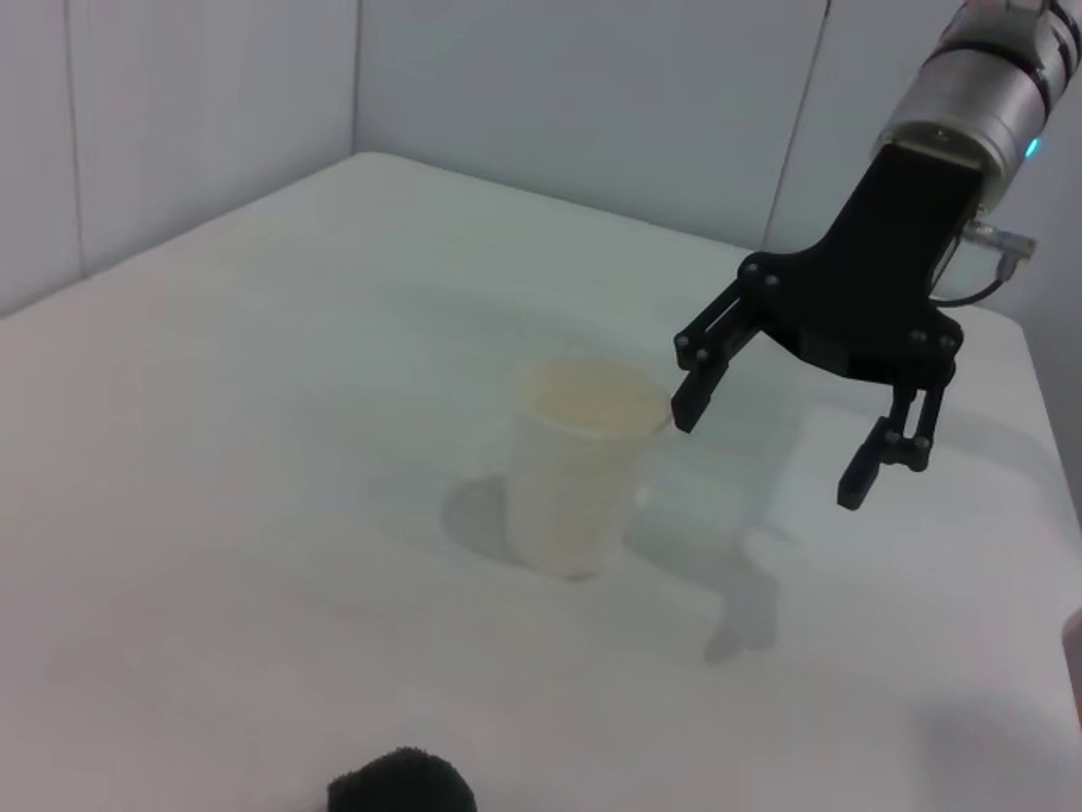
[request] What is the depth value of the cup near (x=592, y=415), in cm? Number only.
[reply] 48
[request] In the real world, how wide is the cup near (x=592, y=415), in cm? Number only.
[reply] 6
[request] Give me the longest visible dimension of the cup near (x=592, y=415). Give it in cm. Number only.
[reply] 10
